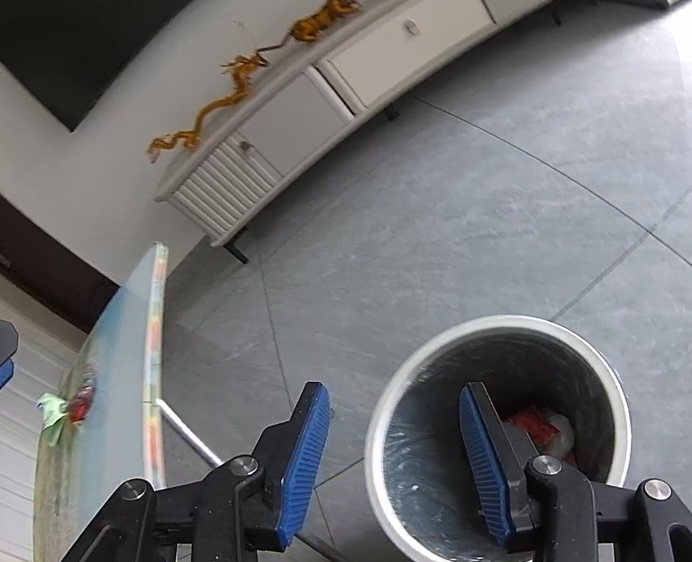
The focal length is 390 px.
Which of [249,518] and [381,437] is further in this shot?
[381,437]

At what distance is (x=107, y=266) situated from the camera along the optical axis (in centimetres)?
149.9

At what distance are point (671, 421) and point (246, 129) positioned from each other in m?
1.234

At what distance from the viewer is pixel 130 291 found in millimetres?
505

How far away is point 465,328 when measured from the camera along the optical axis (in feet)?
1.232

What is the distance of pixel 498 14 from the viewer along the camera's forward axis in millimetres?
1021

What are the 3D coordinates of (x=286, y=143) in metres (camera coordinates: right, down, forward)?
(-0.196, -0.432, 1.149)

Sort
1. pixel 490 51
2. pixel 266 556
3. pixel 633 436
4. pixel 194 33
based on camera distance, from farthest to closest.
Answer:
1. pixel 490 51
2. pixel 194 33
3. pixel 266 556
4. pixel 633 436

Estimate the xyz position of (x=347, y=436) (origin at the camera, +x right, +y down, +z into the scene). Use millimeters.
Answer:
(-3, 304, 710)

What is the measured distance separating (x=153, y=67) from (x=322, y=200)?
2.651 feet

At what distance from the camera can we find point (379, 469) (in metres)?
0.351

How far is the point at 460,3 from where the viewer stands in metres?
0.981

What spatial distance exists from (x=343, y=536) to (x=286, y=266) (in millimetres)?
791

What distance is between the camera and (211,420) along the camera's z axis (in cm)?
100.7

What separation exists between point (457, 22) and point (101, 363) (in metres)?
1.322

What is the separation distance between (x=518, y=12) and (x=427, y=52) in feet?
1.321

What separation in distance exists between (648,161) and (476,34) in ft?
2.546

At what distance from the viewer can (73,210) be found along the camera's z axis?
1290 millimetres

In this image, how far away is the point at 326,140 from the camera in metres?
1.184

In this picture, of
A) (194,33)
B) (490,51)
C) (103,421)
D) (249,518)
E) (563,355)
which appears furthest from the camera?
(490,51)

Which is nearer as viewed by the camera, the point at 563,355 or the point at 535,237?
the point at 563,355

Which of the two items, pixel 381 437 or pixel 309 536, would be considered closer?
pixel 381 437

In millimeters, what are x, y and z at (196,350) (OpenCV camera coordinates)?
(-530, 238, 1264)
